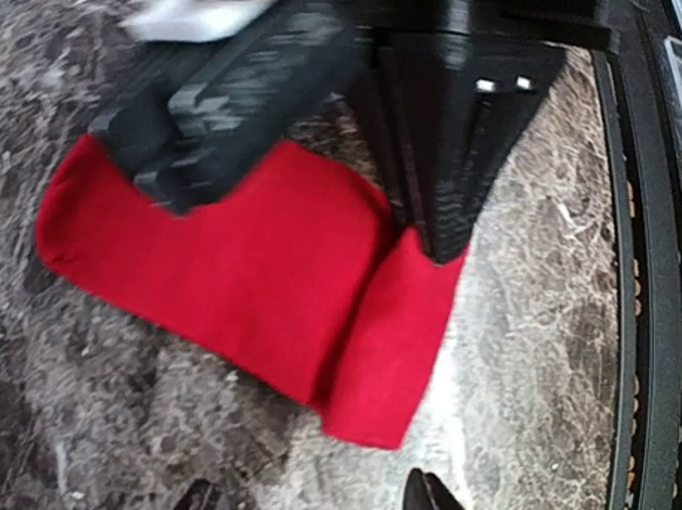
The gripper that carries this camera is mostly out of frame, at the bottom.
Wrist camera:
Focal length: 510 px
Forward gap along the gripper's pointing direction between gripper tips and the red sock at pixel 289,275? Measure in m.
About 0.084 meters.
